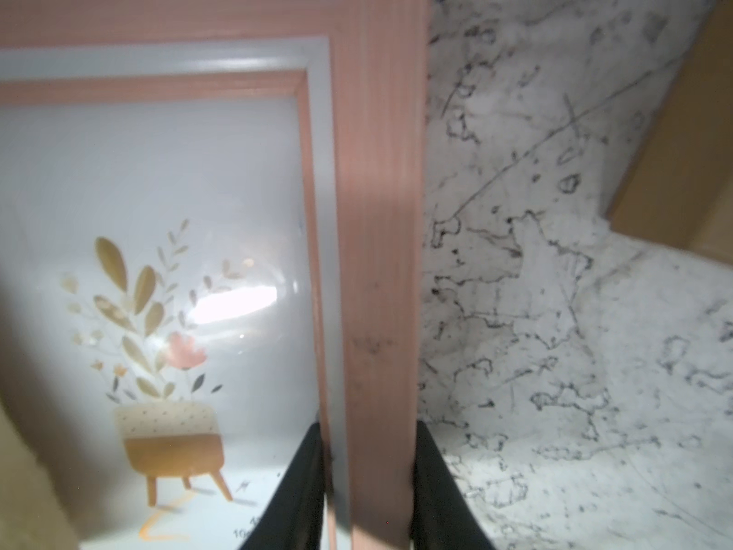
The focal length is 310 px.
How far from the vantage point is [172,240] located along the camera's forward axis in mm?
71

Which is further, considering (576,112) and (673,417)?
(673,417)

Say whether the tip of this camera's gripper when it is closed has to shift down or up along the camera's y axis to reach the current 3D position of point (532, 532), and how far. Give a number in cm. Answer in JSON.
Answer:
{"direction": "down", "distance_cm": 3.2}

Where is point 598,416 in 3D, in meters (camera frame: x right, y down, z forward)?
(0.068, 0.039, 0.090)

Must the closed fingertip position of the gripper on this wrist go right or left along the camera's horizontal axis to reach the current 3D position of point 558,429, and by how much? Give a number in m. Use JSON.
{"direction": "right", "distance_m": 0.055}

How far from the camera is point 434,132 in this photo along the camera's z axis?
0.066 m

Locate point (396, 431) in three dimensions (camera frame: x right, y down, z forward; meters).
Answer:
(0.007, 0.032, 0.069)

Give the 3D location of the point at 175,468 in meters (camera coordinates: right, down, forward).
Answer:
(-0.056, 0.053, 0.092)

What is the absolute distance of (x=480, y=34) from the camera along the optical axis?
63 millimetres

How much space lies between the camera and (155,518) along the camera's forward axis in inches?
3.94

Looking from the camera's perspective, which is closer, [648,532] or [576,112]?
[576,112]

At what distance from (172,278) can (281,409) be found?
0.136 feet

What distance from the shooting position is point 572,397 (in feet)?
0.289

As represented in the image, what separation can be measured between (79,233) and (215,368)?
42mm

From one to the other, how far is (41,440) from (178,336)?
56 millimetres

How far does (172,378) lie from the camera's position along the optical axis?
8.2cm

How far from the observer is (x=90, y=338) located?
79 millimetres

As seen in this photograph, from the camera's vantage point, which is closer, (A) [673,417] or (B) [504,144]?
(B) [504,144]

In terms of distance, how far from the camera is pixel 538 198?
0.236 ft

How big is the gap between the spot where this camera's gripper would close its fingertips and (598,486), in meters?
0.073

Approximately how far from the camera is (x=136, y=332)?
78mm

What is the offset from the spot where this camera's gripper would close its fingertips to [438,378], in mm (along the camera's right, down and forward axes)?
(19, -22, -10)

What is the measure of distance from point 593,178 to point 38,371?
147 millimetres

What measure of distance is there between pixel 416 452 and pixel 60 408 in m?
0.098
